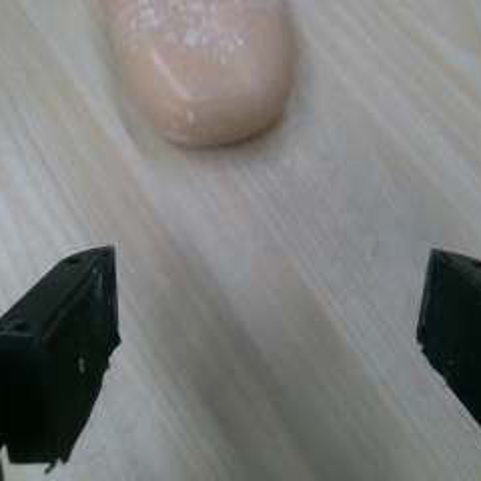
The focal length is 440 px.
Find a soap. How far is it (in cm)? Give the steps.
Location: (203, 65)
Endpoints: (119, 74), (291, 74)
Size in pixels = 291 - 119 = 172 px
Real size ≈ 5.4 cm
Distance from the camera = focal length × real size / size in pixels = 440 × 5.4 / 172 = 13.8 cm
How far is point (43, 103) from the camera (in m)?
0.153
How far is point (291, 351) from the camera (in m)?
0.137
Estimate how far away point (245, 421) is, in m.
0.133
